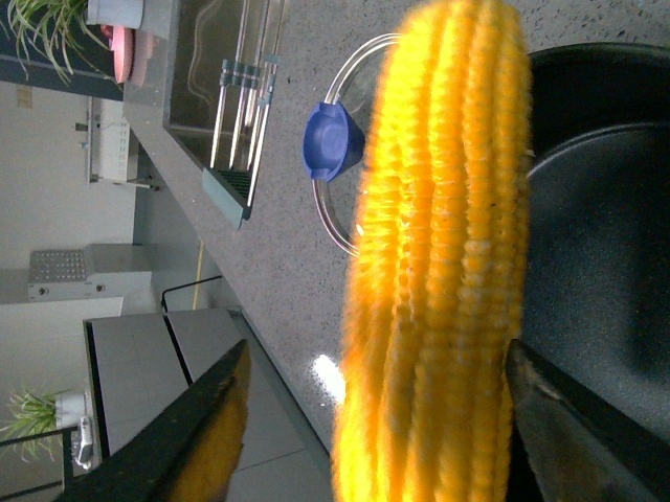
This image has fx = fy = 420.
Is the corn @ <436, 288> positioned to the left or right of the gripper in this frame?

right

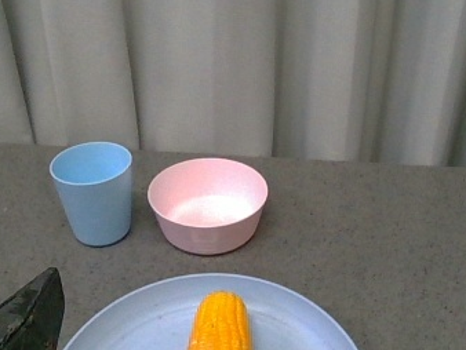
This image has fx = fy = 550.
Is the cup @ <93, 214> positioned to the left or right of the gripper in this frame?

left

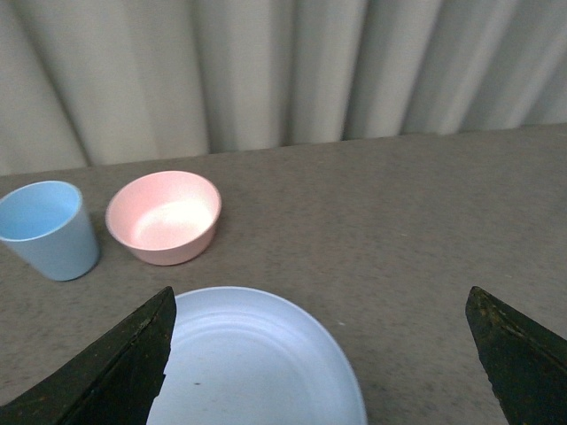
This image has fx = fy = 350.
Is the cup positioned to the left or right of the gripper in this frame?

left

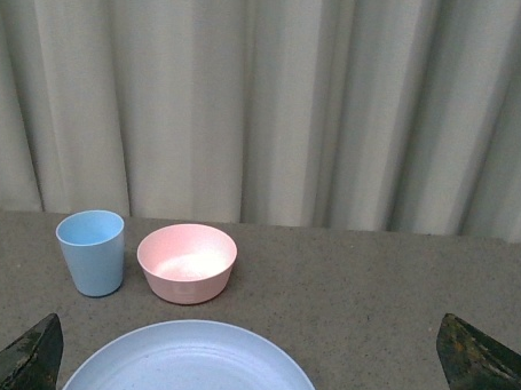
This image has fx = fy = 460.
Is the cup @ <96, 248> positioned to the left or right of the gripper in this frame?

left

